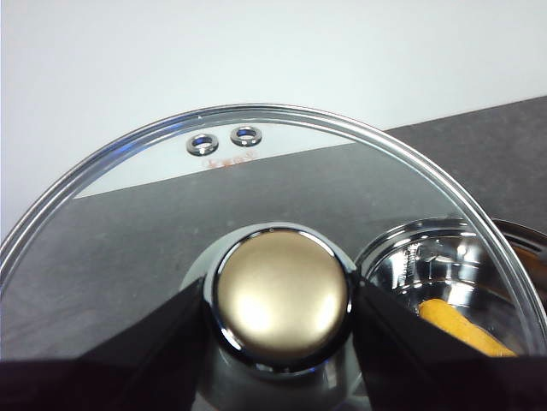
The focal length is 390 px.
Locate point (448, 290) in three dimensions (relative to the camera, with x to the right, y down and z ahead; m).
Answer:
(0.190, 0.095, 0.440)

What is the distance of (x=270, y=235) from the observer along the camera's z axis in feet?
0.365

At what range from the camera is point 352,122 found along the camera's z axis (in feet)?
0.641

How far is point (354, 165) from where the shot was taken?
792mm

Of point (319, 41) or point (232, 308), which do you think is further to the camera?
point (319, 41)

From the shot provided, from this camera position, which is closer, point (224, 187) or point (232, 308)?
point (232, 308)

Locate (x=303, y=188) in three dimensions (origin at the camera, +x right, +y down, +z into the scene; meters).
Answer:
(0.047, -0.034, 0.760)

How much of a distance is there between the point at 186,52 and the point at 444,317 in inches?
23.78

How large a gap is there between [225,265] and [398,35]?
0.757m

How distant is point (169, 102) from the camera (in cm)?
76.1

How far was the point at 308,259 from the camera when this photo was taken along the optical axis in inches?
4.25

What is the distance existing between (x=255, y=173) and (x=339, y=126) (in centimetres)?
63.5

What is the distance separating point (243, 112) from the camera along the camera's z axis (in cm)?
20.1

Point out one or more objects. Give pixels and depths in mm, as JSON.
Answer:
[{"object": "lid", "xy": [155, 223], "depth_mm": 752}]

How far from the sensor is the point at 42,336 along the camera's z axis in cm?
57.9

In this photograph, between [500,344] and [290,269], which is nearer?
[290,269]

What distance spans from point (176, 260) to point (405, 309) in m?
0.601

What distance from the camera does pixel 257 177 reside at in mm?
816
